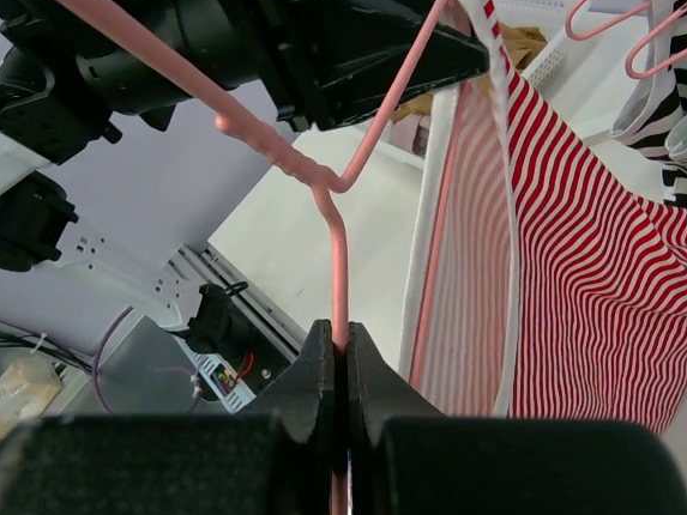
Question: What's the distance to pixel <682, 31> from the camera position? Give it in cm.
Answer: Around 35.1 cm

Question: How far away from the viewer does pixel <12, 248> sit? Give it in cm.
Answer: Around 46.3 cm

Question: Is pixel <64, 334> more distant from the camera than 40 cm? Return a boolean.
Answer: True

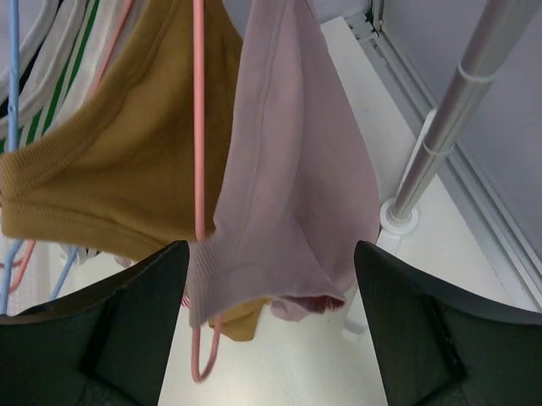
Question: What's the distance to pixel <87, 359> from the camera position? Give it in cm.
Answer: Around 7.0 cm

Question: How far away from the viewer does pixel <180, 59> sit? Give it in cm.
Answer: Around 27.5 cm

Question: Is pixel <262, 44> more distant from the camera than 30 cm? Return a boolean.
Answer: False

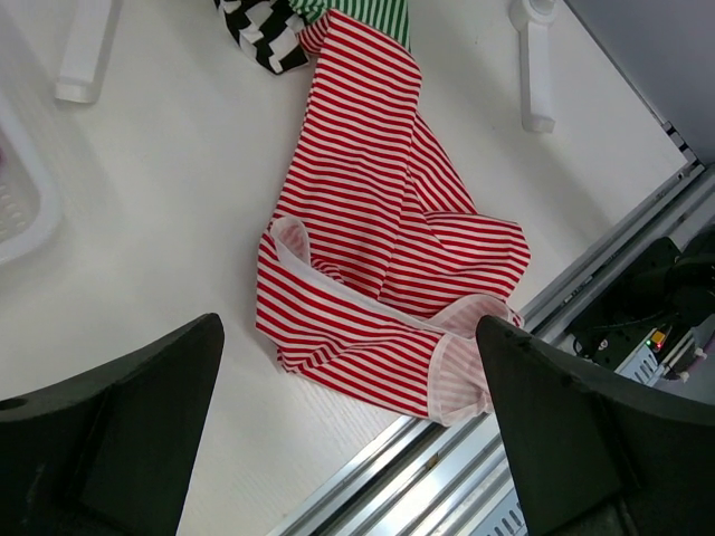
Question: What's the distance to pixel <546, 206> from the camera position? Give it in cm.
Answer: Around 52.5 cm

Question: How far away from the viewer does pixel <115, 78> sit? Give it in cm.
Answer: Around 42.7 cm

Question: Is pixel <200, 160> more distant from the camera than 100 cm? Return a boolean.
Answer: False

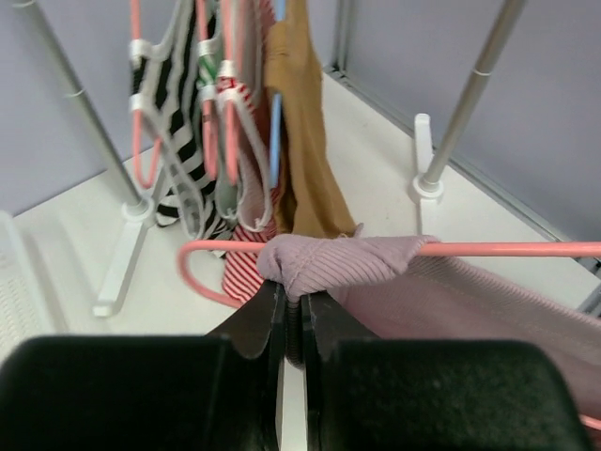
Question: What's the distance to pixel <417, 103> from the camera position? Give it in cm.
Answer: Around 77.9 cm

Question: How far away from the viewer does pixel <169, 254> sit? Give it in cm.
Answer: Around 59.1 cm

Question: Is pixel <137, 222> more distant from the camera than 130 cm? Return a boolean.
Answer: False

